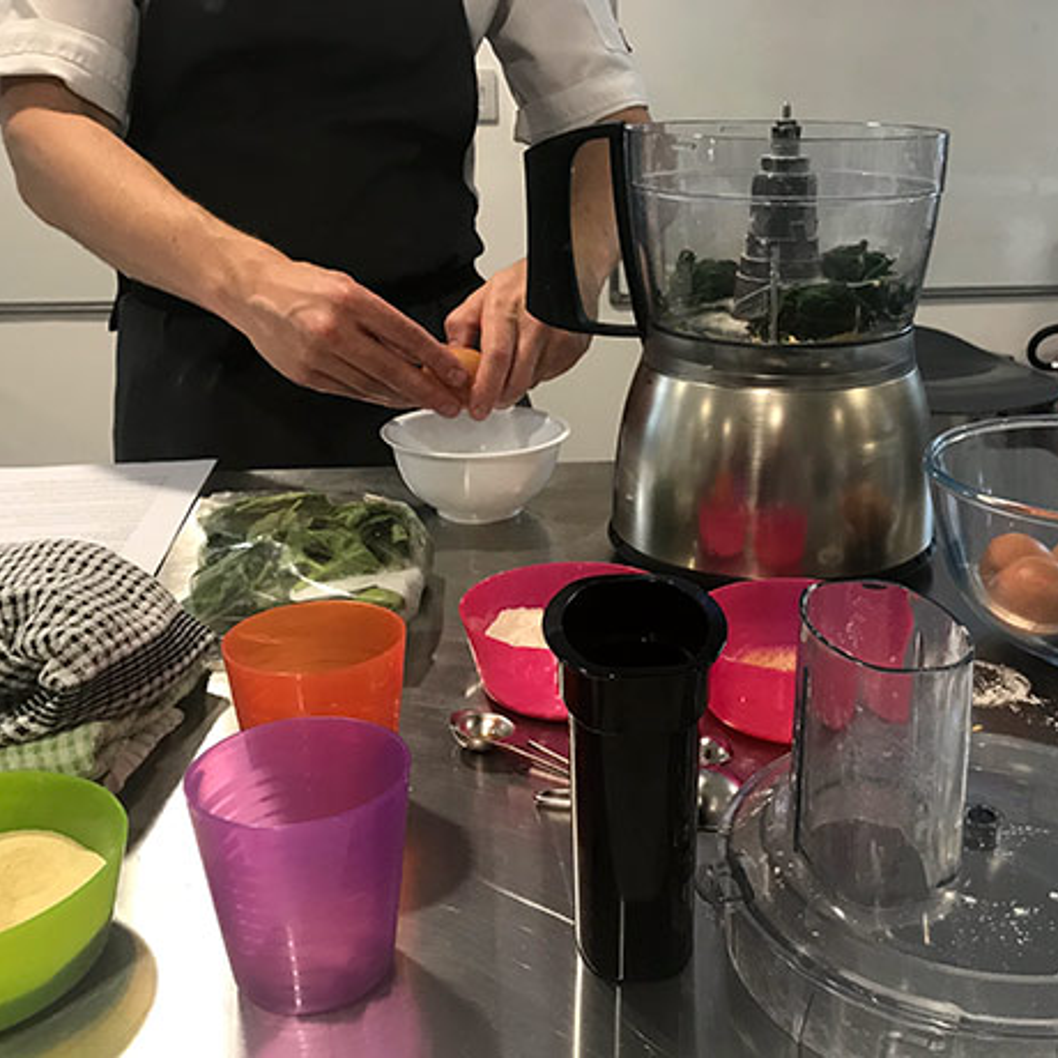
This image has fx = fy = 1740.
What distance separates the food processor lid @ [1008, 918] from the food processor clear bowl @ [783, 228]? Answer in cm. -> 44.1
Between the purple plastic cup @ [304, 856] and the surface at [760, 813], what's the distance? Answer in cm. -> 19.5
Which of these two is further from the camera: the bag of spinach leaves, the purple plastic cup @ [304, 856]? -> bag of spinach leaves
